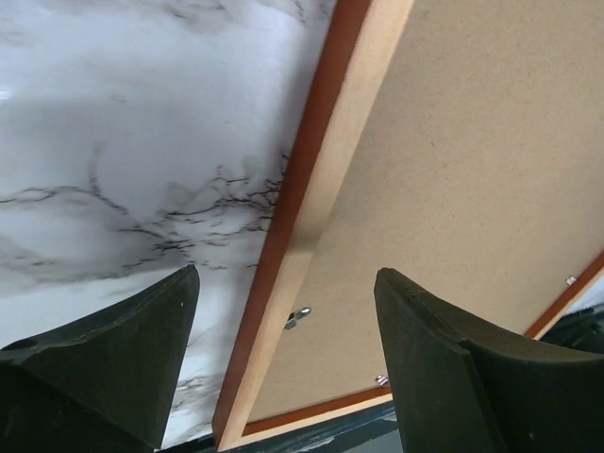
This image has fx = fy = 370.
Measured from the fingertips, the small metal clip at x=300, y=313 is 5.6 centimeters away.
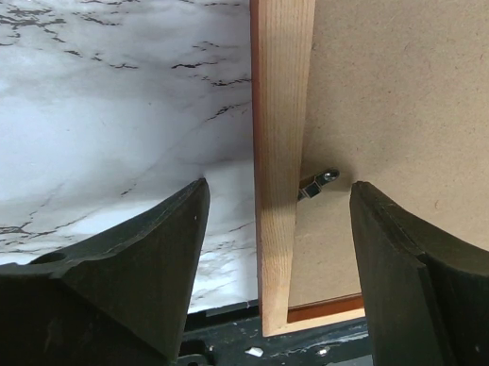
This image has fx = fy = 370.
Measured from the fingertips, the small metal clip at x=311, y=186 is 1.2 centimeters away.
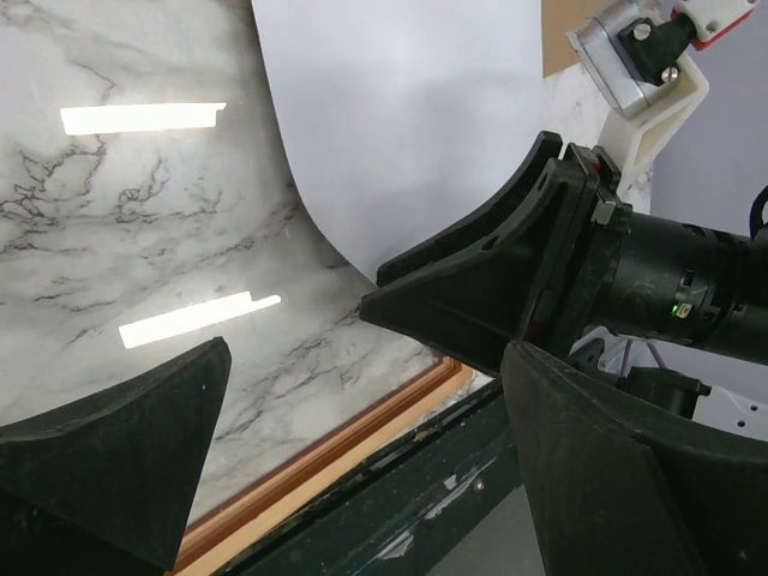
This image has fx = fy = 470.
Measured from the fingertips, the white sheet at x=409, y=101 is 23.2 centimeters away.
